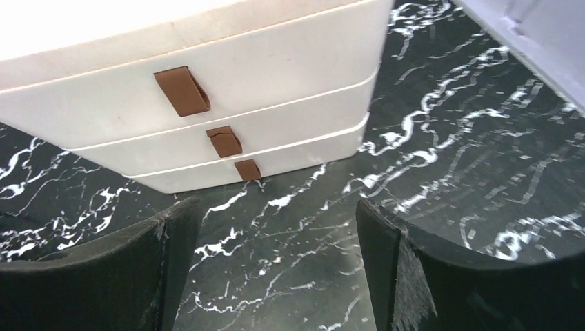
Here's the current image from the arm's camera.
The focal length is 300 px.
On which side should I place a label so it stays clear of the brown knob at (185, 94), left or right?

right

Which side edge of the frame is the brown knob closest to: right or left?

left

